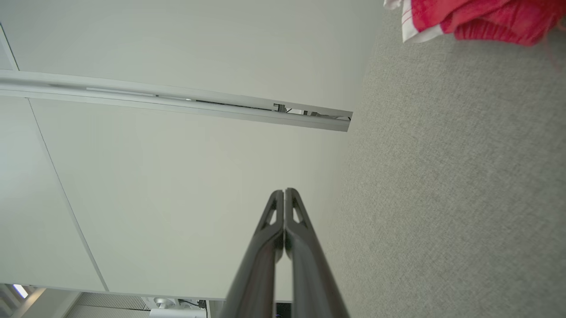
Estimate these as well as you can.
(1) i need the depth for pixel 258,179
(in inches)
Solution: 30.1 inches
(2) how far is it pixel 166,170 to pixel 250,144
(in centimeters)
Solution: 29.3 centimeters
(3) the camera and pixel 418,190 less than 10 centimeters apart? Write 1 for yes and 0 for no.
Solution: 0
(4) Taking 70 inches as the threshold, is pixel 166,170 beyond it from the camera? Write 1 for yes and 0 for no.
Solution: 0
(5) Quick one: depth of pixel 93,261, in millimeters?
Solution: 857 millimeters
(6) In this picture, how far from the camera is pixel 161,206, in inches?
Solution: 30.6 inches
